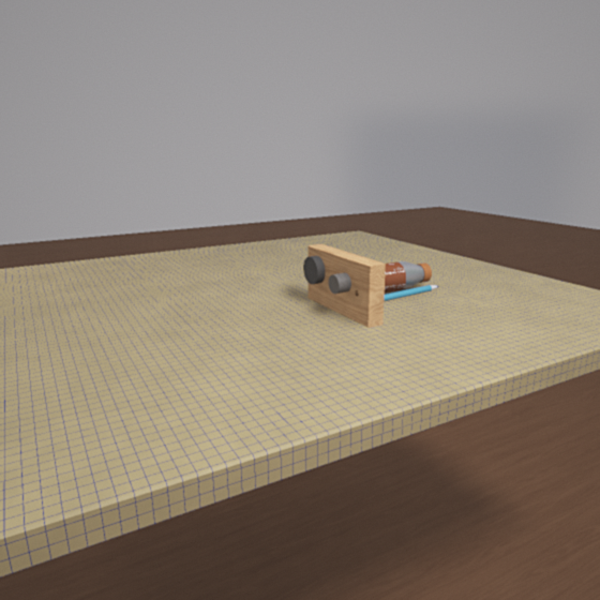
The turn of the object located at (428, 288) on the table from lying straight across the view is 33°.
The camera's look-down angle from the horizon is 17°.
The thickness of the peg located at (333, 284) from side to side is 1 inch.
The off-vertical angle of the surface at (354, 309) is 0°.
